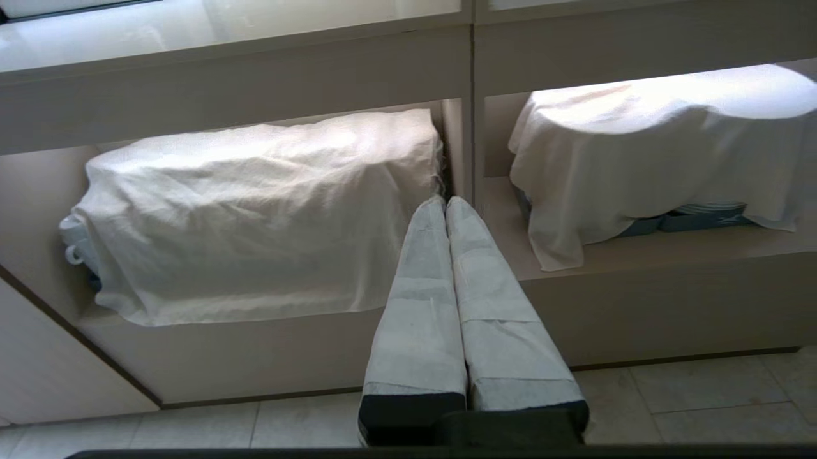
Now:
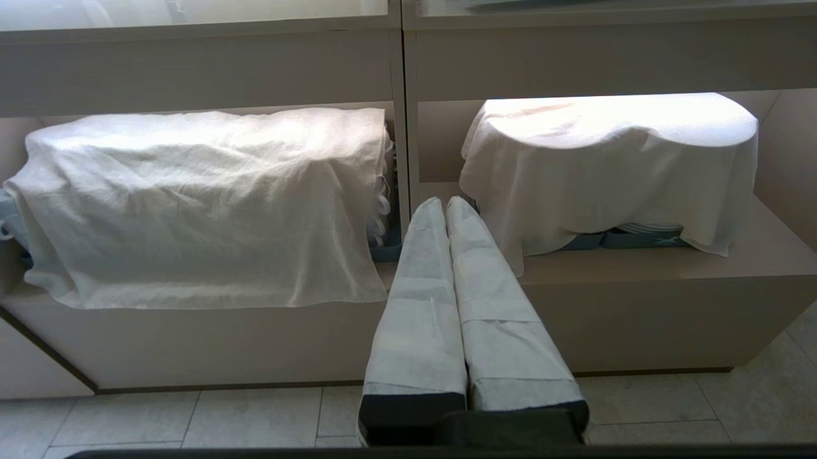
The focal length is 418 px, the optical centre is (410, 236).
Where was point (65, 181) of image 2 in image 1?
[128, 203]
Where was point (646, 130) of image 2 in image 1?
[705, 108]
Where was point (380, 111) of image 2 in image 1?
[426, 111]
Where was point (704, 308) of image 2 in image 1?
[772, 286]
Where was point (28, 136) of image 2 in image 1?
[88, 163]
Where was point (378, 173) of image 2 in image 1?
[432, 173]
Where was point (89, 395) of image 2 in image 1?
[155, 411]
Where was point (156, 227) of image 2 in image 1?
[217, 242]
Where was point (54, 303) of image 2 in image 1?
[124, 322]
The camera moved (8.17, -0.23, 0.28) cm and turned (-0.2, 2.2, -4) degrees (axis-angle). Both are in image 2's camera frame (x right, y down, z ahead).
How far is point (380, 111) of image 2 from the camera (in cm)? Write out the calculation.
Match in image 1: (426, 111)
Lens distortion: small
Without the rotation = (426, 111) rotated by (0.2, -2.2, 4) degrees = (419, 110)
Disparity in x = 419 - 380 = 39 px
Pixels from centre = 419 - 410 = 9 px
Depth = (focal length * move right - pixels from centre * move ahead) / disparity = (418 * 8.17 - 9 * 0.28) / 39 = (3415.06 - 2.52) / 39 = 3412.54 / 39 = 87.5 cm
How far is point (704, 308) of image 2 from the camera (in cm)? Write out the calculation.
Match in image 1: (772, 286)
Lens distortion: small
Without the rotation = (772, 286) rotated by (0.2, -2.2, 4) degrees = (741, 307)
Disparity in x = 741 - 704 = 37 px
Pixels from centre = 741 - 410 = 331 px
Depth = (focal length * move right - pixels from centre * move ahead) / disparity = (418 * 8.17 - 331 * 0.28) / 37 = (3415.06 - 92.68) / 37 = 3322.38 / 37 = 89.8 cm
